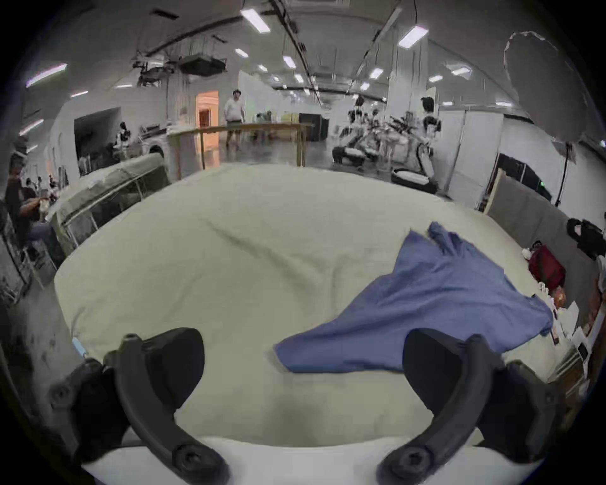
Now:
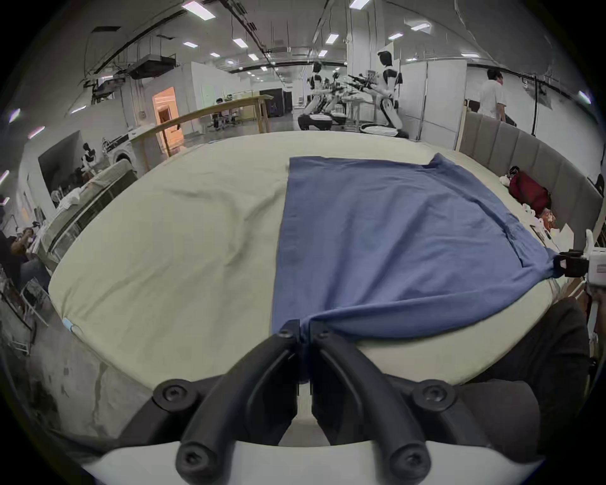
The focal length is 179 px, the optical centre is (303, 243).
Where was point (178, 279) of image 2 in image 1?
[244, 363]
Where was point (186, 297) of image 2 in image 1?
[257, 387]
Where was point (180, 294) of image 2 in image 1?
[250, 382]
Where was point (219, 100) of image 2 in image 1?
[259, 115]
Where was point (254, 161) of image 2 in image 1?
[307, 208]
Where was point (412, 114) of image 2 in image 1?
[444, 161]
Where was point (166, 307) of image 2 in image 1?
[233, 393]
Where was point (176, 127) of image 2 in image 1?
[214, 132]
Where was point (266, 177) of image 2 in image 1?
[325, 240]
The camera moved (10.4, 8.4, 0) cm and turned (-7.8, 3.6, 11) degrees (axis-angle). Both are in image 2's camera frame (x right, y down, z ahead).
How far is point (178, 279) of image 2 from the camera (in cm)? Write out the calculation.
In image 1: (244, 363)
Lens distortion: too large to triangulate
Depth ≈ 19.2 cm
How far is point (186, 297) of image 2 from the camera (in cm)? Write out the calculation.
In image 1: (257, 387)
Lens distortion: too large to triangulate
Depth ≈ 17.3 cm
